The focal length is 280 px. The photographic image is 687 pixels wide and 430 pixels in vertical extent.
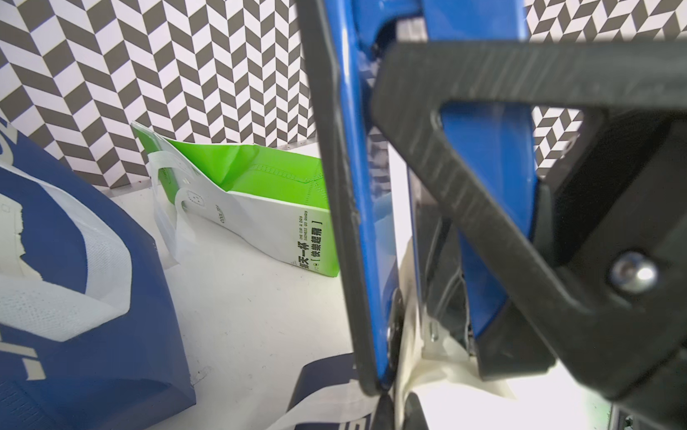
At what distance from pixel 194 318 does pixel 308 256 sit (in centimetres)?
14.9

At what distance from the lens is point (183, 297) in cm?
36.6

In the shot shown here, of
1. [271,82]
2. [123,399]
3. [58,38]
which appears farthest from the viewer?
[271,82]

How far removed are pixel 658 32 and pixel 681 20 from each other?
0.024 metres

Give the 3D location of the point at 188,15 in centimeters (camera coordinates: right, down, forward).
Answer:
(-19.0, -23.2, 41.5)

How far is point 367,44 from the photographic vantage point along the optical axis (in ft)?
0.226

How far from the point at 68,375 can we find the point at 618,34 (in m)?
0.737

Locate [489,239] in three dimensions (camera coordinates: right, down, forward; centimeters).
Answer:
(3.4, 0.5, 6.1)

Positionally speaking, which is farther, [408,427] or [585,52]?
[408,427]

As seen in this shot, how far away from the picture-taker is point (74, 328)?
18.0cm

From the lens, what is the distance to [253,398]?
0.296 metres

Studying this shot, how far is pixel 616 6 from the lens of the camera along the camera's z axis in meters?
0.414

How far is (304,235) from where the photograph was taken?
0.372 metres

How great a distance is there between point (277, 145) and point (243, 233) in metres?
0.243

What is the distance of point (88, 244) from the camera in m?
0.232

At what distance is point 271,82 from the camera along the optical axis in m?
0.532

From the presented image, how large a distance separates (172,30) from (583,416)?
0.722 m

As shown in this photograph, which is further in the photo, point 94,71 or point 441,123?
point 94,71

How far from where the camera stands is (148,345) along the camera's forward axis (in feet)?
0.725

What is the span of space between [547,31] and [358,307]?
646 mm

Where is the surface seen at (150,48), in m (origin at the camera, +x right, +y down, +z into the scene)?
(-0.232, -0.189, 0.410)

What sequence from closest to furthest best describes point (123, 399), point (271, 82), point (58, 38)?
point (123, 399) → point (58, 38) → point (271, 82)

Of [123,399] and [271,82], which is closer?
[123,399]
